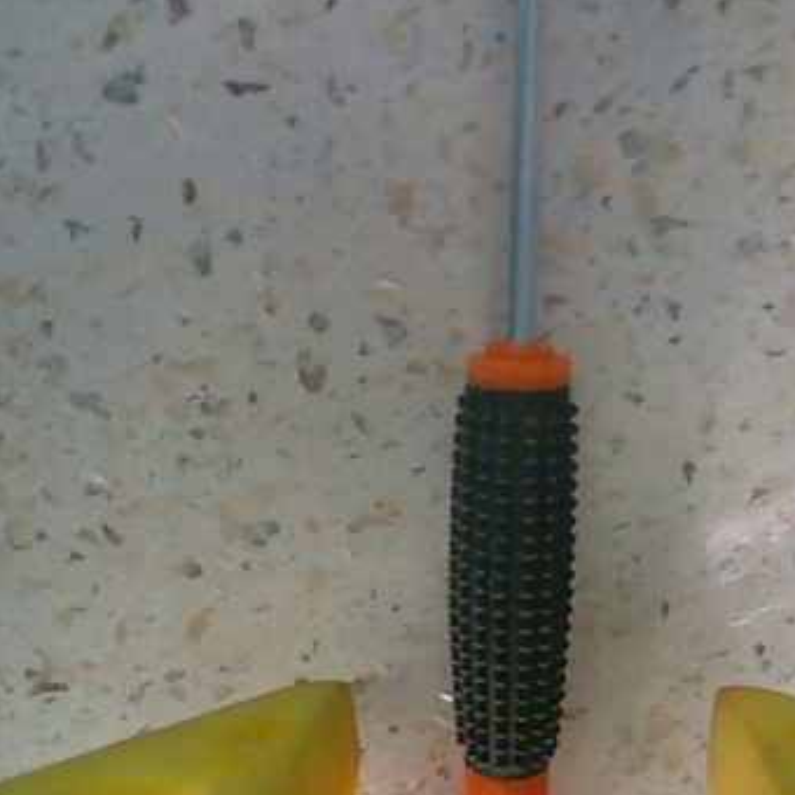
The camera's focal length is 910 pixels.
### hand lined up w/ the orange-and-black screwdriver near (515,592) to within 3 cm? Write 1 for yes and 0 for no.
1

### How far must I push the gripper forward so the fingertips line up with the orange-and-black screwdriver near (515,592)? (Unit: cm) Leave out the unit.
0.8

